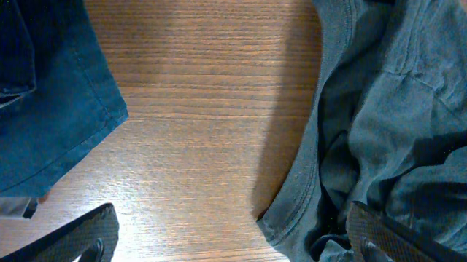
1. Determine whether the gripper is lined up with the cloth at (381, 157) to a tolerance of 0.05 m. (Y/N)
N.
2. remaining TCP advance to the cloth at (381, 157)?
The cloth at (381, 157): 0.091 m.
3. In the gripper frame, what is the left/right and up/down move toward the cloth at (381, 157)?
It's 0.120 m right and 0.031 m down in the gripper's frame.
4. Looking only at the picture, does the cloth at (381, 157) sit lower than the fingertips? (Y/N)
N.
